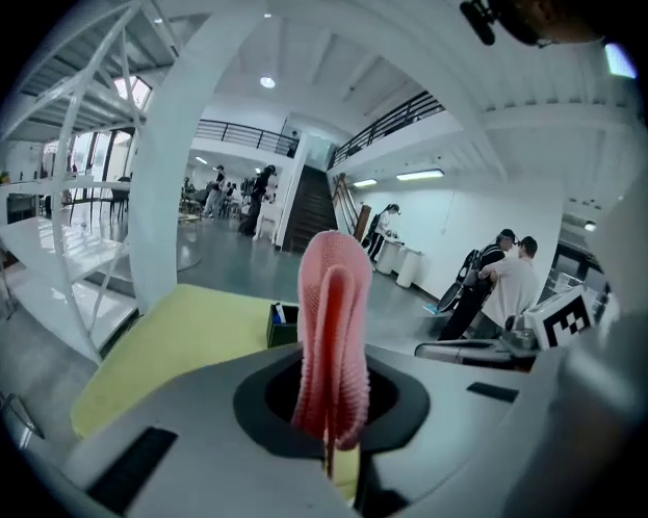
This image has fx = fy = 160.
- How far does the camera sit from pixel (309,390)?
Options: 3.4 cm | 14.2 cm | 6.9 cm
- 6.9 cm
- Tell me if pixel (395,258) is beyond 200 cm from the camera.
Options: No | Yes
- Yes
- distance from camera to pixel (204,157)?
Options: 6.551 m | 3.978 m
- 3.978 m
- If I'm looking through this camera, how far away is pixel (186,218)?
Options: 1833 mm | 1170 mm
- 1170 mm
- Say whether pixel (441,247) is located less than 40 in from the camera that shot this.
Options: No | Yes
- No
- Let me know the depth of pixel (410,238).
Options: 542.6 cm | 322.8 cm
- 322.8 cm
